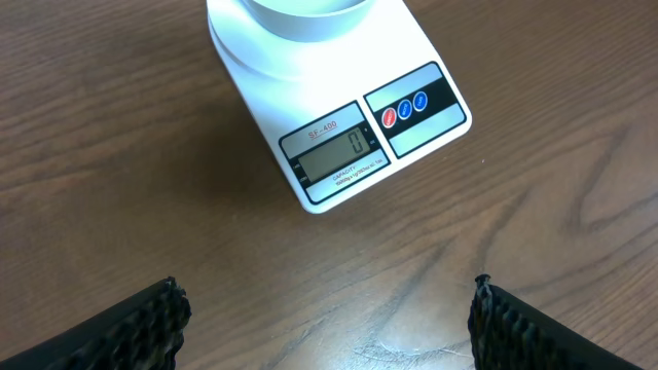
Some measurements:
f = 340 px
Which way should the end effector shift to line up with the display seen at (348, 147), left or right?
Right.
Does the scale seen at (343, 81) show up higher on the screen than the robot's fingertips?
Yes.
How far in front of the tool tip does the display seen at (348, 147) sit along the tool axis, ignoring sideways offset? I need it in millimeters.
166 millimeters from the fingertips.
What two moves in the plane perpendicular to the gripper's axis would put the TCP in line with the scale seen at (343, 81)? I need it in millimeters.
The gripper should go 10 millimeters to the right and 31 millimeters up.
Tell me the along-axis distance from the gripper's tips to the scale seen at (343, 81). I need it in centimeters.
I'd say 19.1 centimeters.
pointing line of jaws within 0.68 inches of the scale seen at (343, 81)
No
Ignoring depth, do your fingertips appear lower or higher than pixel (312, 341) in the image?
In the image, the fingertips appear higher than pixel (312, 341).
